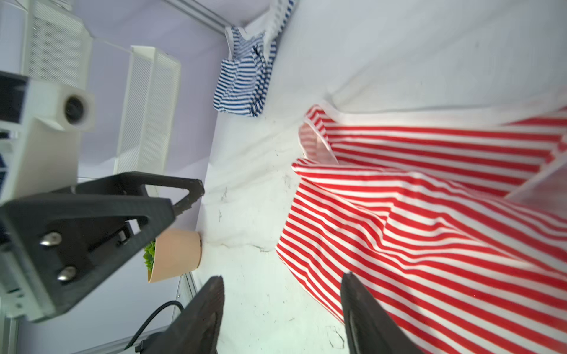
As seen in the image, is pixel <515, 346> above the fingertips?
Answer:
no
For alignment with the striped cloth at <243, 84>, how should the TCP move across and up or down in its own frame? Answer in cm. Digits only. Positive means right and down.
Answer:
-8.3, -5.7
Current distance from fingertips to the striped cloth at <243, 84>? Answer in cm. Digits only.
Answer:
41.3
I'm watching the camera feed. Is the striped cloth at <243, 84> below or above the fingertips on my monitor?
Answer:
above
